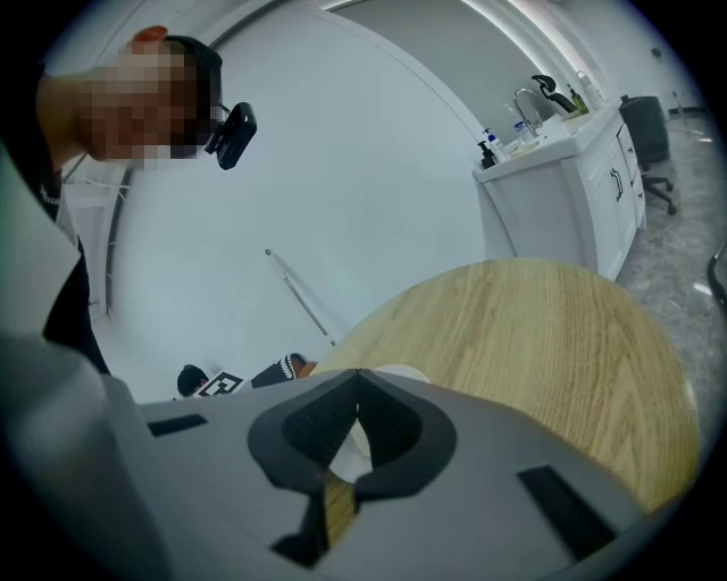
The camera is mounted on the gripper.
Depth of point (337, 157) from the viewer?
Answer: 63.2 cm
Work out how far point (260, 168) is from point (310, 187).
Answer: 28.5 cm
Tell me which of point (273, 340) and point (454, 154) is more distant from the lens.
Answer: point (273, 340)
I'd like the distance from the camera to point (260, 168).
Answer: 64.4 cm
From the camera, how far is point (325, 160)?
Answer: 63.8 cm
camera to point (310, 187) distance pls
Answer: 67.8 cm
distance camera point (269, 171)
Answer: 65.1 cm
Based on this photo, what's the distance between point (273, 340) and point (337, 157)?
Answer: 103.7 cm
